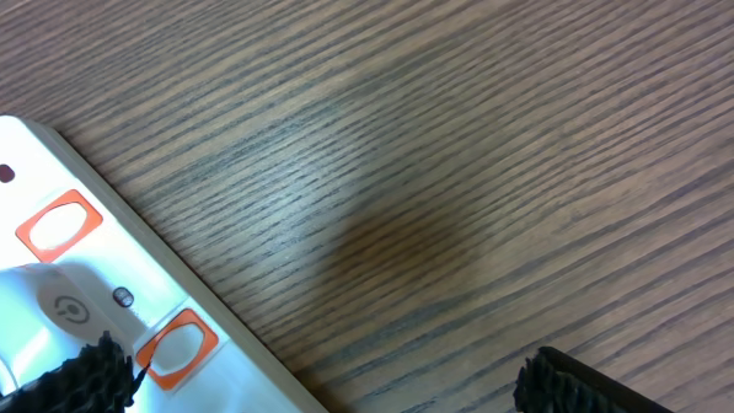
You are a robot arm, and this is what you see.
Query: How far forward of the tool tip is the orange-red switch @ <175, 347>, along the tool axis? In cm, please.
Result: 2.2 cm.
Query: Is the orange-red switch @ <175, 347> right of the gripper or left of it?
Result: Left.
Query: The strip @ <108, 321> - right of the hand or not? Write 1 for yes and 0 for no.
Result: 0
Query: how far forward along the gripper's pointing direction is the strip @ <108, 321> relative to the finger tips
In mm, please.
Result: 15 mm.
